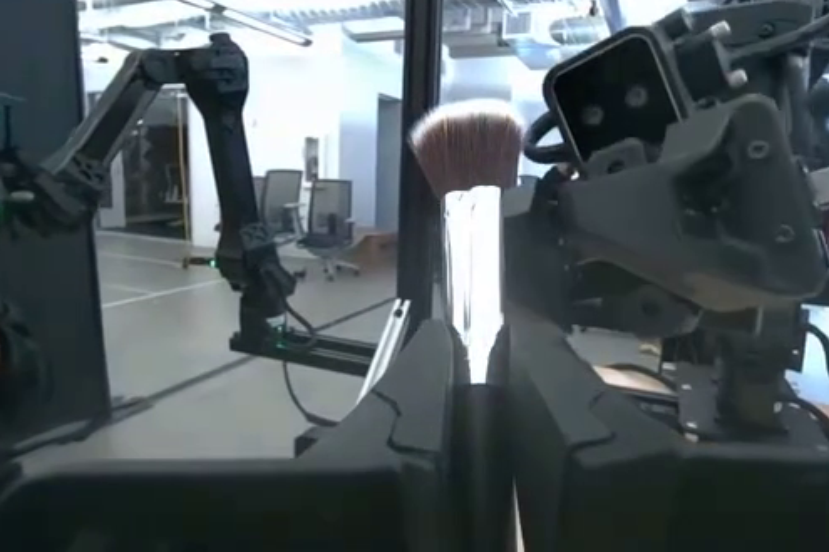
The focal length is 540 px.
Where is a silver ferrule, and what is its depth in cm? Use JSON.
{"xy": [469, 208], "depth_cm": 11.5}
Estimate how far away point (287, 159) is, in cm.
503.1
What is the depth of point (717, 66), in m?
0.203
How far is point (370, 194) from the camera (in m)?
5.045
